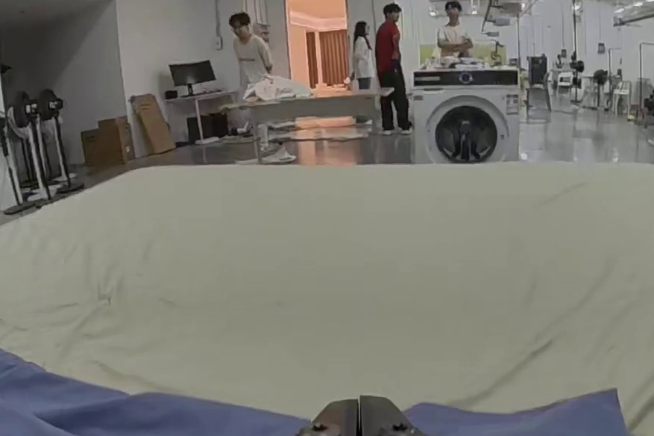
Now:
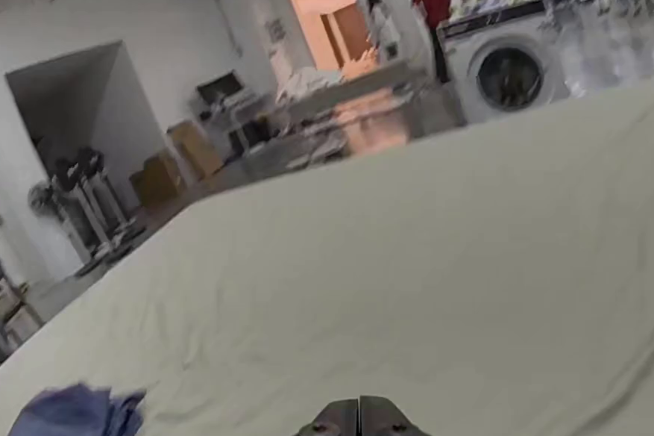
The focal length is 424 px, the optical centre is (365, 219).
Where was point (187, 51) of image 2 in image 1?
[172, 28]
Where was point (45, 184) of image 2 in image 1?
[0, 114]
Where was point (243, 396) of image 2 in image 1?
[150, 331]
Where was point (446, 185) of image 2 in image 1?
[377, 206]
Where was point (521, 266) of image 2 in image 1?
[423, 279]
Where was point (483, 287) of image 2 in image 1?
[385, 288]
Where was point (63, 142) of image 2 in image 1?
[28, 79]
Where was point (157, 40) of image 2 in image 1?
[147, 9]
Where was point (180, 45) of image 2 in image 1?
[167, 20]
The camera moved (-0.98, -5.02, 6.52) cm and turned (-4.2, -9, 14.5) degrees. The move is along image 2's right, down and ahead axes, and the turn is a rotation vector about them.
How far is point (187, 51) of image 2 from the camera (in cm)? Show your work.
In image 1: (172, 28)
Lens distortion: too large to triangulate
Depth ≈ 613.2 cm
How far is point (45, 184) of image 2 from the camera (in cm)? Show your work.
In image 1: (0, 114)
Lens distortion: too large to triangulate
Depth ≈ 373.2 cm
